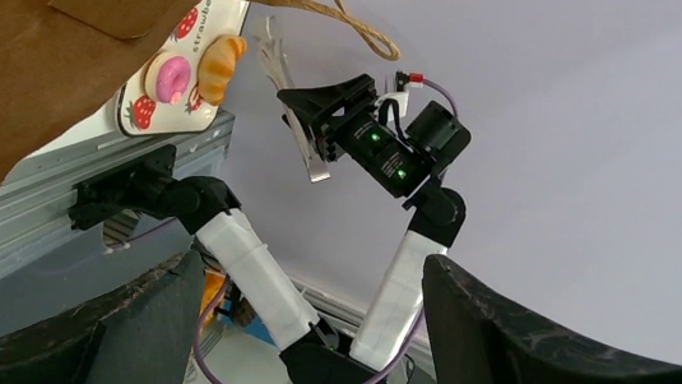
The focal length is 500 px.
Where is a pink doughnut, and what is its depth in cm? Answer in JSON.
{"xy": [168, 73], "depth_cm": 63.2}
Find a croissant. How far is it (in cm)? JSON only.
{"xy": [217, 66], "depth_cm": 74.9}
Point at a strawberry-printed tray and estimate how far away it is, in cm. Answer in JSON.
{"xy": [214, 17], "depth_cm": 74.0}
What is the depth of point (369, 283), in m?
1.01
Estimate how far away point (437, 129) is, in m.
0.61
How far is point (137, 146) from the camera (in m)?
0.70
